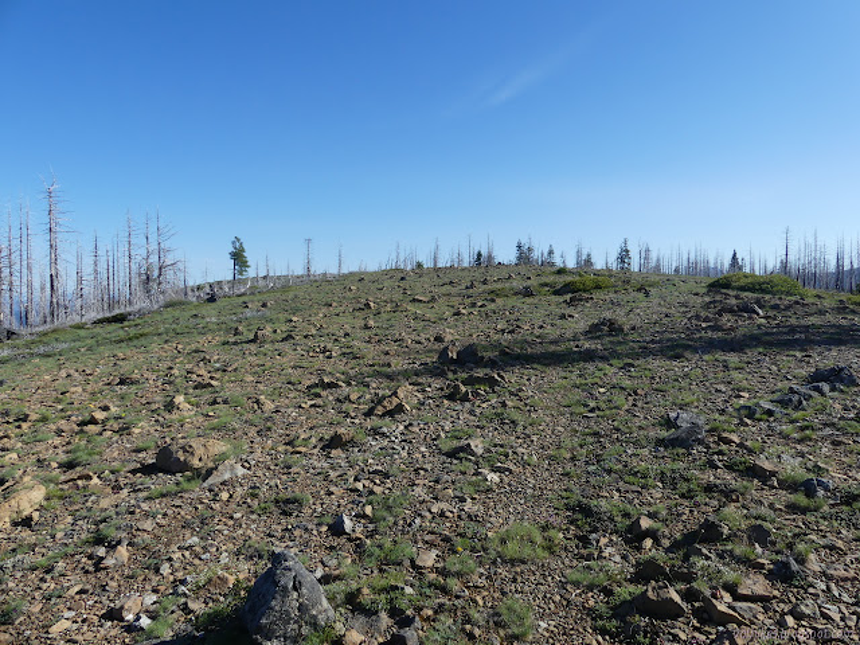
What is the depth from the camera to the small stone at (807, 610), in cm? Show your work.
Edges: (790, 611), (819, 609)
Actual size across the line of sight ~ 33.1 cm
Size in the image = sqrt((819 - 790)**2 + (611 - 609)**2) = 29 px
Focal length ~ 420 px
Distance = focal length * actual size / size in the image = 420 * 33.1 / 29 = 479.4 cm
